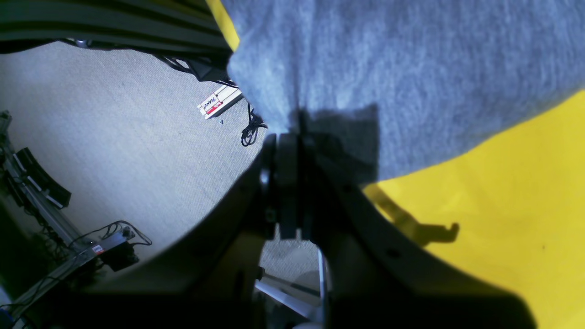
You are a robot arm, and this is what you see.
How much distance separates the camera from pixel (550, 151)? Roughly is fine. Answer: 0.14 m.
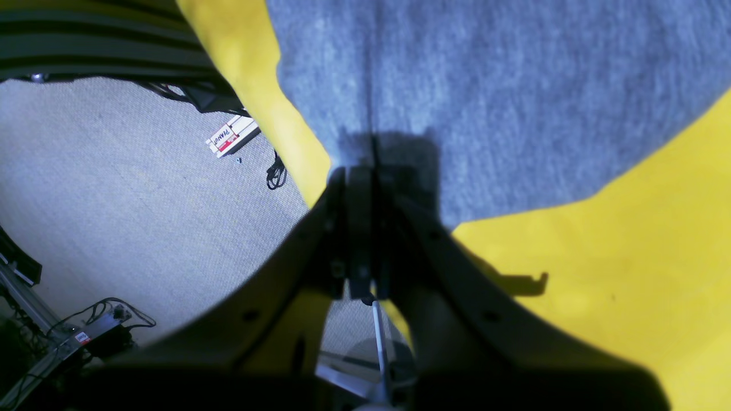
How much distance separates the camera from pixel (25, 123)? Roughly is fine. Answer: 1.00 m.
